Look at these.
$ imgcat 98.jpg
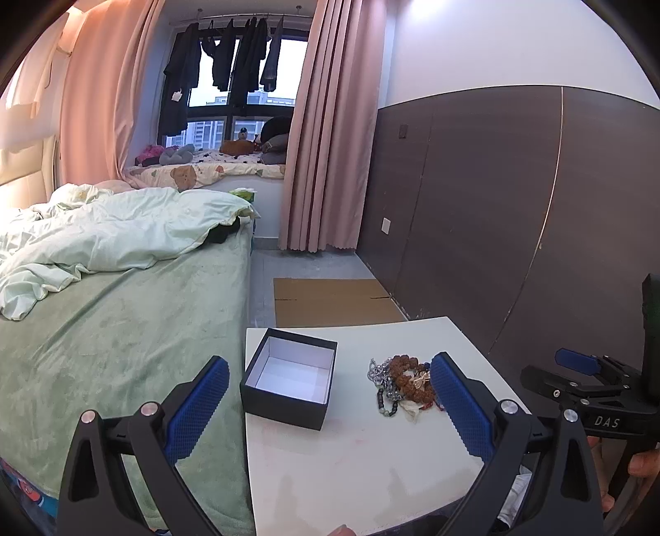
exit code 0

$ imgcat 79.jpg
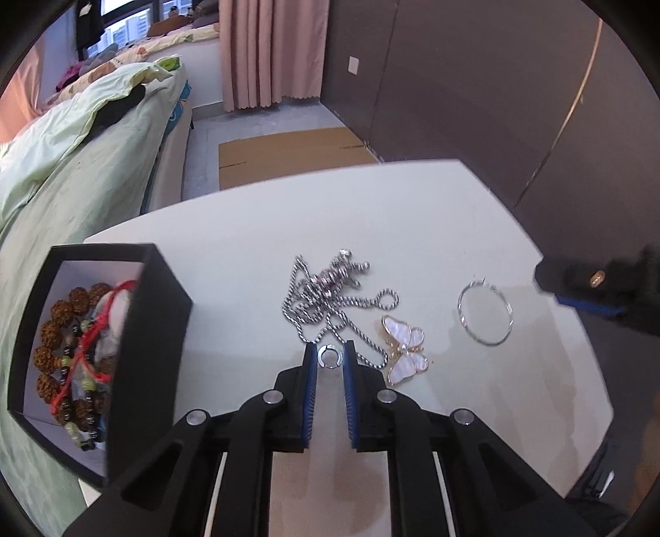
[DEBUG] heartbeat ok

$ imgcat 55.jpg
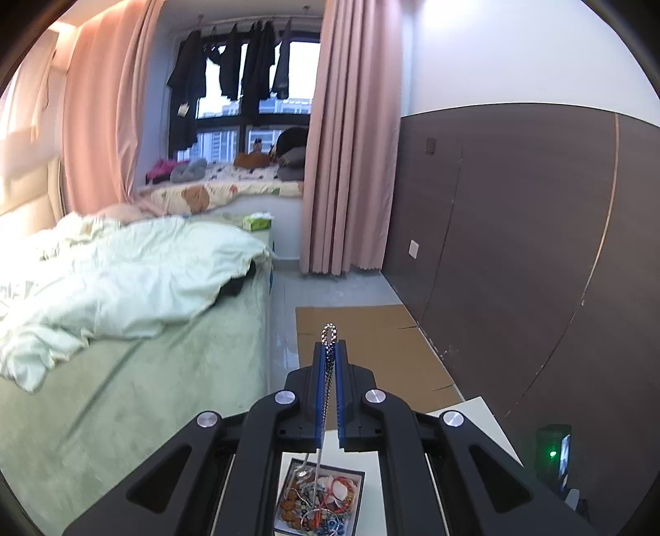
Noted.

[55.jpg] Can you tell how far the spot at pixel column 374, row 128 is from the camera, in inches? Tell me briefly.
The depth is 55.1 inches.
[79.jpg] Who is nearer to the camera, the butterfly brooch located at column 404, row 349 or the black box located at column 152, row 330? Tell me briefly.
That would be the black box.
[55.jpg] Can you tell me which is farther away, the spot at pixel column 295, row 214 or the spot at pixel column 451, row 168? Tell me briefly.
Farther: the spot at pixel column 295, row 214
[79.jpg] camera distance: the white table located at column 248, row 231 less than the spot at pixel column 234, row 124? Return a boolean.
true
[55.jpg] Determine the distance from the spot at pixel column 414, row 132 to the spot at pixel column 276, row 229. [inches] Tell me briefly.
44.8 inches
